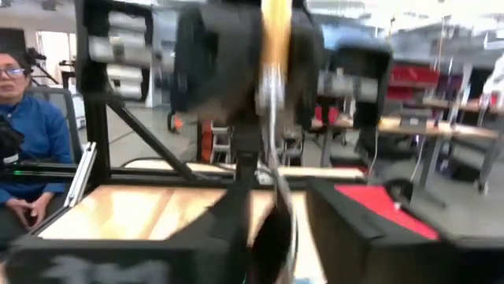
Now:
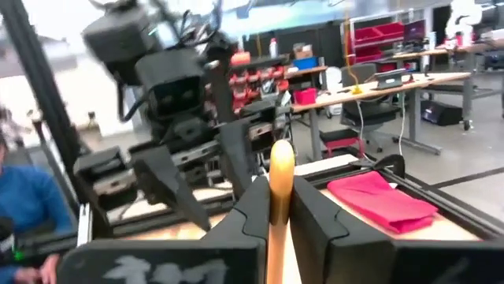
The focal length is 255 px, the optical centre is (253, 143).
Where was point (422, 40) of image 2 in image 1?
[455, 92]
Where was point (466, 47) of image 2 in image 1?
[499, 110]
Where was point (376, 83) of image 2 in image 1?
[399, 121]
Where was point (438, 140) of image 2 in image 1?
[448, 193]
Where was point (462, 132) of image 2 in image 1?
[475, 193]
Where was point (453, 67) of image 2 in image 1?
[482, 125]
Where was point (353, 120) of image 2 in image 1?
[367, 151]
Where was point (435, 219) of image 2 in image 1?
hidden
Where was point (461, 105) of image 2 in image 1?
[480, 167]
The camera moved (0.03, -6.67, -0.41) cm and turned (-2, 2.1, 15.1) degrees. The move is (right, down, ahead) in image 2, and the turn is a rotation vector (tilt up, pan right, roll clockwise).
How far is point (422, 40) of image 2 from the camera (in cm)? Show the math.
In image 1: (455, 92)
Lens distortion: small
Corrected for the turn = (455, 92) rotated by (2, -2.1, -15.1) degrees = (422, 35)
Parallax in y = 35 - 40 = -5 px, too small to triangulate
Depth by eye ≈ 366.7 cm
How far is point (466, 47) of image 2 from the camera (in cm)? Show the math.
In image 1: (499, 110)
Lens distortion: small
Corrected for the turn = (499, 110) rotated by (2, -2.1, -15.1) degrees = (466, 42)
Parallax in y = 42 - 47 = -5 px, too small to triangulate
Depth by eye ≈ 278.2 cm
